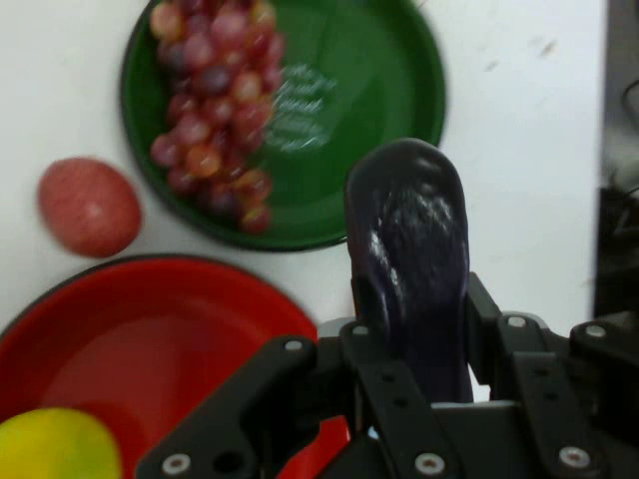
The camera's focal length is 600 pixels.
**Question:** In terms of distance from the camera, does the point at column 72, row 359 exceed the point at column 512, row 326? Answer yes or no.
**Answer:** yes

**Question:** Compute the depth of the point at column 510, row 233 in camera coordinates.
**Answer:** around 43.7 cm

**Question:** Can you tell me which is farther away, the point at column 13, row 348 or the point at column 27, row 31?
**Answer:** the point at column 27, row 31

